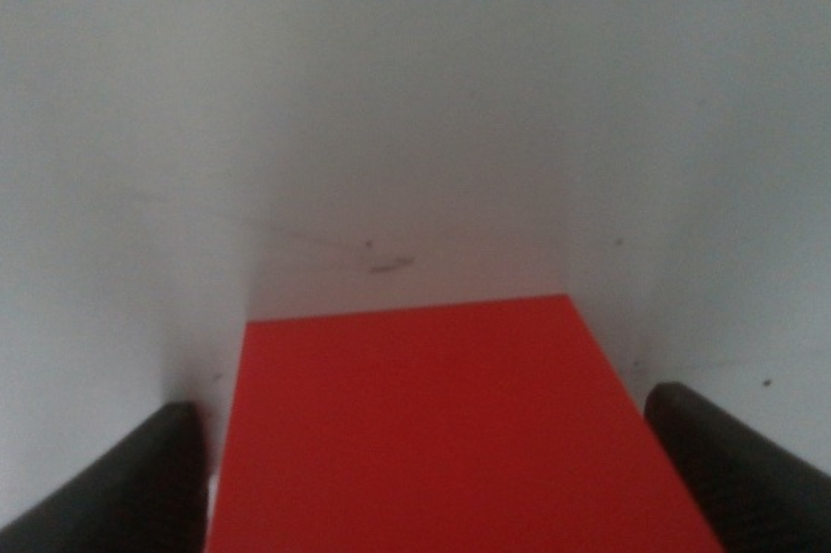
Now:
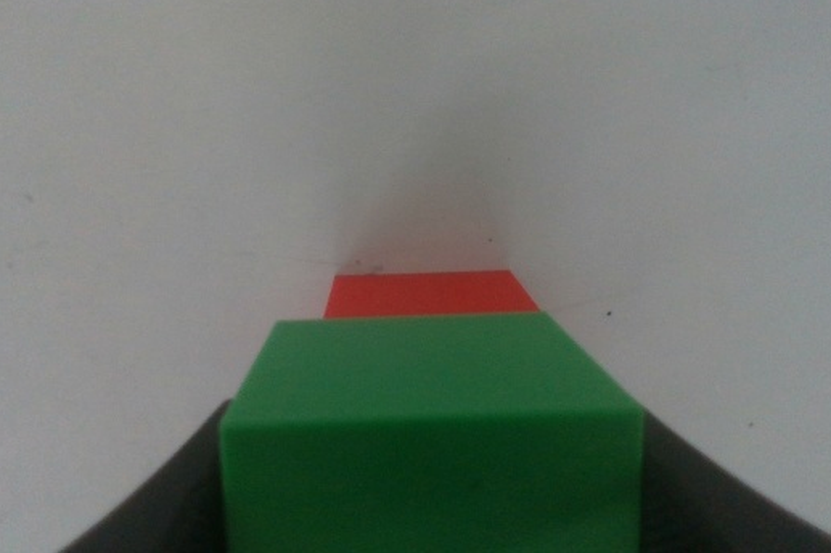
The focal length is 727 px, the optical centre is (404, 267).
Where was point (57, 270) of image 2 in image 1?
out of view
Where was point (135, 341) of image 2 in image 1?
out of view
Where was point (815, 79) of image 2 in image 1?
out of view
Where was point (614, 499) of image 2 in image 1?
on the gripper
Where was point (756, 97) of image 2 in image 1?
out of view
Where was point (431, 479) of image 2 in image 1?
out of view
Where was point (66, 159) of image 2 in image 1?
out of view
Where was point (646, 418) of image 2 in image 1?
on the gripper
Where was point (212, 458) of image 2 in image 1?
on the gripper
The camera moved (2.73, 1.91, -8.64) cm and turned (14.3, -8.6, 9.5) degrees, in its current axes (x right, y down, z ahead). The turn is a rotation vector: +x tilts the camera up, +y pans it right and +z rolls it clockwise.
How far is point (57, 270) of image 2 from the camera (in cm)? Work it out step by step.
Same point in image 1: out of view, so can't triangulate
Depth ≈ 18.8 cm
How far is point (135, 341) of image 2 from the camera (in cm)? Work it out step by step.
Same point in image 1: out of view, so can't triangulate
Depth ≈ 19.2 cm
